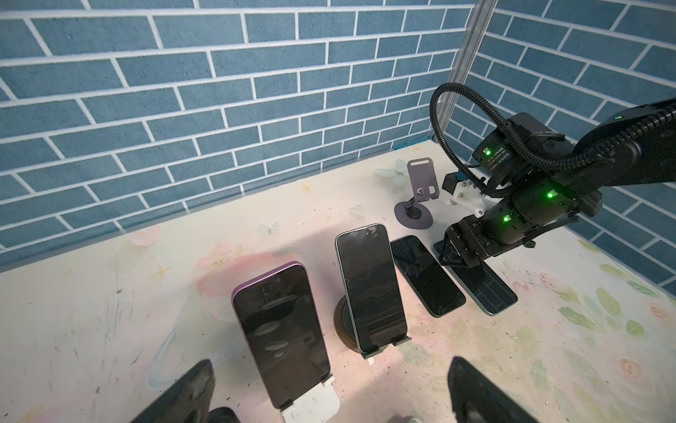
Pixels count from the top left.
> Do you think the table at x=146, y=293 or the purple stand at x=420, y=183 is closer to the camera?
The table, I think.
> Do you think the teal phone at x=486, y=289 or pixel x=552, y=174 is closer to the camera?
Pixel x=552, y=174, I think.
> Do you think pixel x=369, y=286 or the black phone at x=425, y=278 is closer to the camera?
Pixel x=369, y=286, I think.
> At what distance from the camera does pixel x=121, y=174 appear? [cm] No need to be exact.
Pixel x=121, y=174 sits about 42 cm away.
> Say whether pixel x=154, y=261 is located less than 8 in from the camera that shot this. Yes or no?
No.
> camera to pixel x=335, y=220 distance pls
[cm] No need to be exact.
I'd estimate 50 cm.
